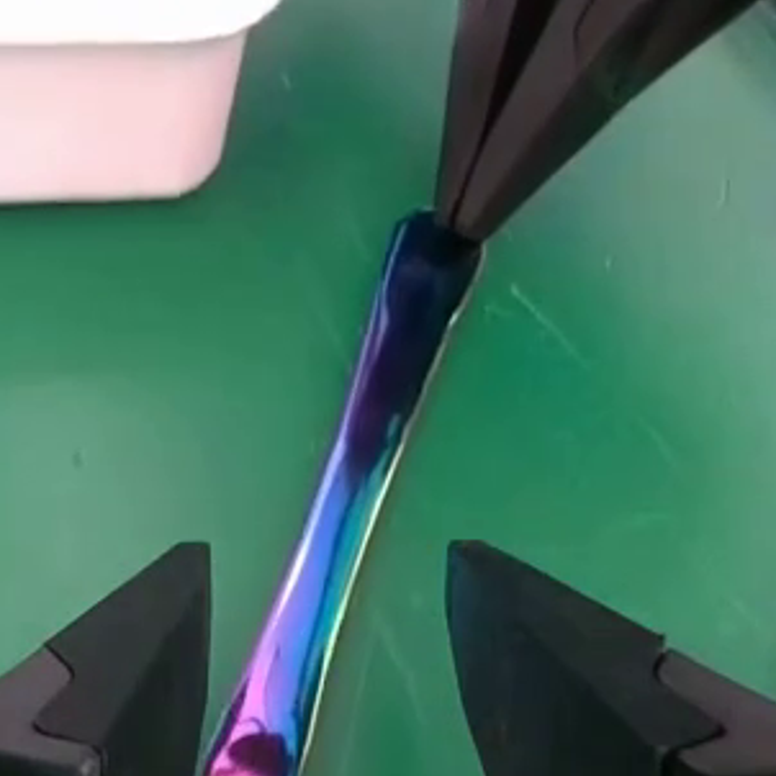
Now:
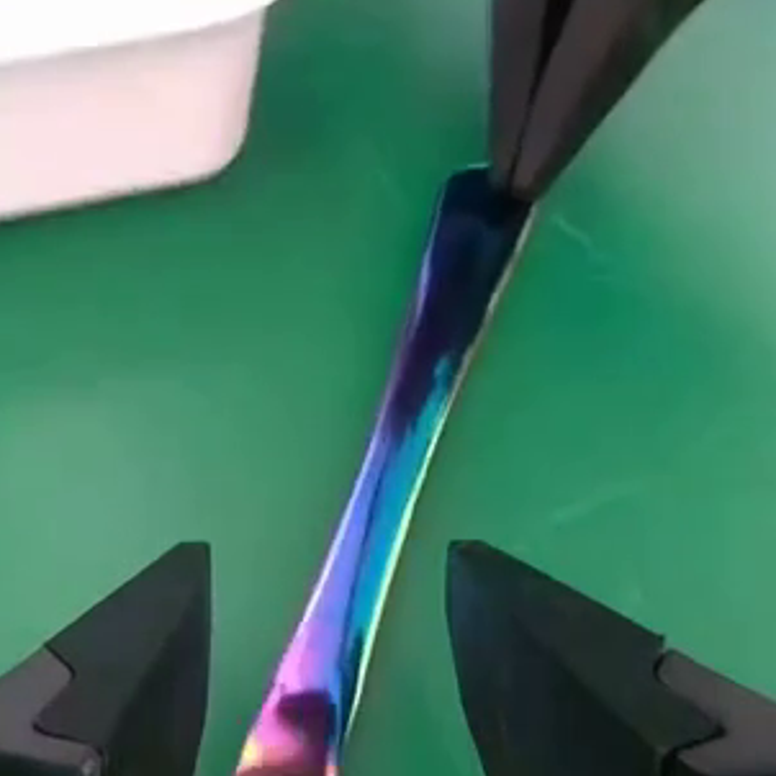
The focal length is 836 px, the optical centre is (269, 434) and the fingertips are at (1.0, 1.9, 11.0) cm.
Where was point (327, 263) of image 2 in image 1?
[280, 292]
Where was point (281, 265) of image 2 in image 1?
[236, 288]
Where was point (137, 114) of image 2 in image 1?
[113, 116]
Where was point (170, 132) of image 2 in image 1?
[146, 140]
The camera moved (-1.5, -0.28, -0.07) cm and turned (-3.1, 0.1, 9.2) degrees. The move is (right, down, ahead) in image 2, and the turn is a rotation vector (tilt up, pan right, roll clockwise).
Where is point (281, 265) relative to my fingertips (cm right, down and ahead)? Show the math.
In image 1: (236, 288)
Lens distortion: small
Corrected for the turn = (236, 288) rotated by (3.1, -0.1, -9.2) degrees = (207, 248)
Parallax in x = 207 − 281 = -74 px
Pixels from centre = 207 − 269 = -62 px
Depth = (focal length × move right − pixels from centre × move ahead) / parallax = (836 × (-1.5) − (-62) × (-0.07)) / (-74) = (-1254 − 4.34) / (-74) = -1258.34 / (-74) = 17.0 cm
Right of the camera = (x − centre x) × depth / focal length = (281 − 269) × 17.0 / 836 = 0.2 cm
Down from the camera = (y − centre y) × depth / focal length = (265 − 434) × 17.0 / 836 = -3.4 cm
From the fingertips = (right, down, depth) − fingertips = (0.2, -3.4, 17.0) − (1.0, 1.9, 11.0) = (-0.8, -5.3, 6.0) cm
Between the fingers? no
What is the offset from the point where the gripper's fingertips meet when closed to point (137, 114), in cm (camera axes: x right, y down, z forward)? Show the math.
In image 1: (113, 116)
Lens distortion: small
Corrected for the turn = (113, 116) rotated by (3.1, -0.1, -9.2) degrees = (55, 93)
Parallax in x = 55 − 137 = -82 px
Pixels from centre = 55 − 269 = -214 px
Depth = (focal length × move right − pixels from centre × move ahead) / parallax = (836 × (-1.5) − (-214) × (-0.07)) / (-82) = (-1254 − 14.98) / (-82) = -1268.98 / (-82) = 15.5 cm
Right of the camera = (x − centre x) × depth / focal length = (137 − 269) × 15.5 / 836 = -2.4 cm
Down from the camera = (y − centre y) × depth / focal length = (114 − 434) × 15.5 / 836 = -5.9 cm
From the fingertips = (right, down, depth) − fingertips = (-2.4, -5.9, 15.5) − (1.0, 1.9, 11.0) = (-3.4, -7.8, 4.5) cm
Between the fingers? no
